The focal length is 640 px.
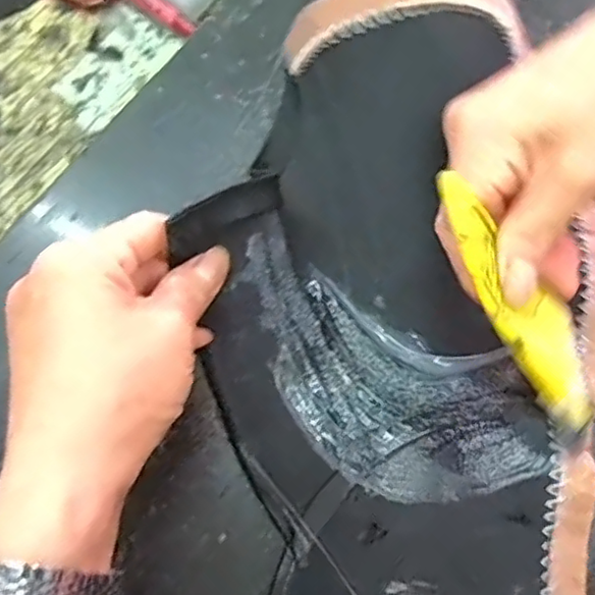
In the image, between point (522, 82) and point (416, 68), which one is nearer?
point (522, 82)

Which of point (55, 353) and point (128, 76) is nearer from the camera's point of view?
point (55, 353)

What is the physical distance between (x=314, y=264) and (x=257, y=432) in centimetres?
8.0

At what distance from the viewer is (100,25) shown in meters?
0.365

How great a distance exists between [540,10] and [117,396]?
11.89 inches

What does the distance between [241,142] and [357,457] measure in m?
0.160

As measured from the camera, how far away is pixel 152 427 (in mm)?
207

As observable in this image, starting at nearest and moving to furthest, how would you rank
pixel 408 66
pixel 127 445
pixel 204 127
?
pixel 127 445, pixel 408 66, pixel 204 127

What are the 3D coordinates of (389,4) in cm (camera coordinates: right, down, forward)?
(3.6, -11.5, 24.1)

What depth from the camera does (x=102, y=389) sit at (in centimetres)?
19.8

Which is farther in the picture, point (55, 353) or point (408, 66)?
point (408, 66)

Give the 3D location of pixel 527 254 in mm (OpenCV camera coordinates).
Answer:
(82, -15, 222)

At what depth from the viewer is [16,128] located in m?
0.351

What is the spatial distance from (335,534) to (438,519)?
4.1 cm

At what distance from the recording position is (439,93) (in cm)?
25.1

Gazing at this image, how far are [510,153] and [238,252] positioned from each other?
117mm

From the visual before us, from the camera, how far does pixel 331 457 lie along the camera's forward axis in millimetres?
261

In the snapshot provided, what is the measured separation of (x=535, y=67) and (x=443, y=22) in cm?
5.6

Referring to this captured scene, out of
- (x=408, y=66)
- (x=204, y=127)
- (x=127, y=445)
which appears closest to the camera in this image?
(x=127, y=445)

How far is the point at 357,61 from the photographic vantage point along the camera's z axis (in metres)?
0.255

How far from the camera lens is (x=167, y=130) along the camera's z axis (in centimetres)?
31.9

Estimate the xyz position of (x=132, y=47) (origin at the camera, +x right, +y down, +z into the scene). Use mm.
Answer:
(-95, -144, 366)

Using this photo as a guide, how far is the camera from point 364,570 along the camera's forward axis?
245 mm
